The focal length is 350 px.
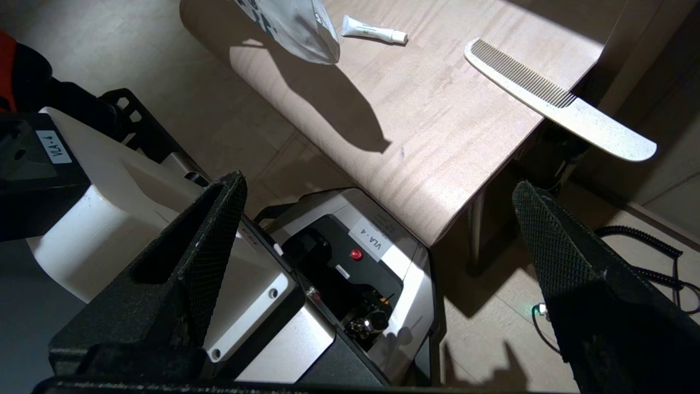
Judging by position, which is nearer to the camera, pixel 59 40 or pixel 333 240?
pixel 333 240

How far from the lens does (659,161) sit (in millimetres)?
676

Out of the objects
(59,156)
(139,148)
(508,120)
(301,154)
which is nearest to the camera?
(59,156)

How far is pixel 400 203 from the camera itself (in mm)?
308

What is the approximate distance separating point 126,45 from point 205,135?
0.82 metres

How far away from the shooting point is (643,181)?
757mm

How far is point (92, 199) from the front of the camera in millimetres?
221

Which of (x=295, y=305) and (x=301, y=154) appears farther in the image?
(x=301, y=154)

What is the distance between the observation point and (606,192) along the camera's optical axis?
0.88 meters

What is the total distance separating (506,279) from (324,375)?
2.394 feet

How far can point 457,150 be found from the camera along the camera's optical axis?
29.4cm

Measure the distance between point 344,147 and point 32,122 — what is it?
23.6 centimetres

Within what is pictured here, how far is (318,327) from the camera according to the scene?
14.83 inches

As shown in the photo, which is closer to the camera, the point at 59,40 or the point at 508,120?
the point at 508,120

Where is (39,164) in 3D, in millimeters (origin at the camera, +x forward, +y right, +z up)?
(222, -199, 18)

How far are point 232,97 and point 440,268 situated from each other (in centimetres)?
106.6

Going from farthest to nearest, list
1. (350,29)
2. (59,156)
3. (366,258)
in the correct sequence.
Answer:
1. (366,258)
2. (350,29)
3. (59,156)

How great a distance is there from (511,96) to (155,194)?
346 mm

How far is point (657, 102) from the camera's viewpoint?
0.58m

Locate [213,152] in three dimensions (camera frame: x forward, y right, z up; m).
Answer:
(1.410, -0.556, 0.169)

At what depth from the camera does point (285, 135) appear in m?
1.31

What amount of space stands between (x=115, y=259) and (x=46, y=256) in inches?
1.42

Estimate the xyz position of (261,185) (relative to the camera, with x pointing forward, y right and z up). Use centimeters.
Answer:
(128.3, -33.0, 3.2)
